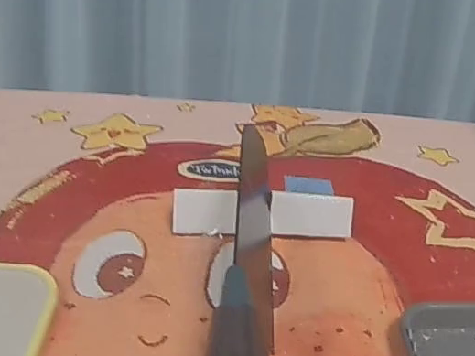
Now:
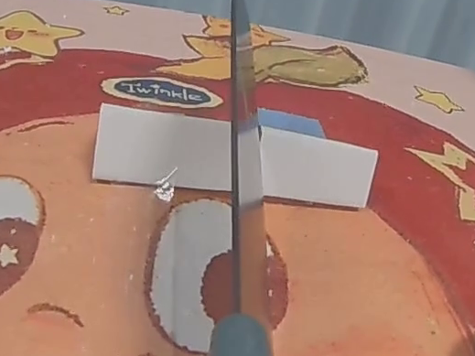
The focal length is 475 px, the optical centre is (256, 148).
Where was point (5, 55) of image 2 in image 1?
[110, 150]
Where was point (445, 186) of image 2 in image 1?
[419, 221]
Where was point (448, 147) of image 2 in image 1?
[433, 193]
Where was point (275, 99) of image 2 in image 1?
[298, 168]
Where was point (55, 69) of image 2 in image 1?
[146, 158]
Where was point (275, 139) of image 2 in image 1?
[282, 199]
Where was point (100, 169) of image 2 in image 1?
[177, 227]
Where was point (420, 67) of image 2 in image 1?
[430, 128]
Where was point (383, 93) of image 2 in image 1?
[389, 155]
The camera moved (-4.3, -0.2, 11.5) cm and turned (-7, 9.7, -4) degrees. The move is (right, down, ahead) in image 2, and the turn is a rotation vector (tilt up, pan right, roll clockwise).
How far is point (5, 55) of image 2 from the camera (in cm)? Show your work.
Same point in image 1: (110, 150)
Lens distortion: too large to triangulate
Depth by eye ≈ 26.1 cm
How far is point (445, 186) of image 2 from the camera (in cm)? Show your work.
Same point in image 1: (419, 221)
Lens distortion: too large to triangulate
Depth by eye ≈ 24.7 cm
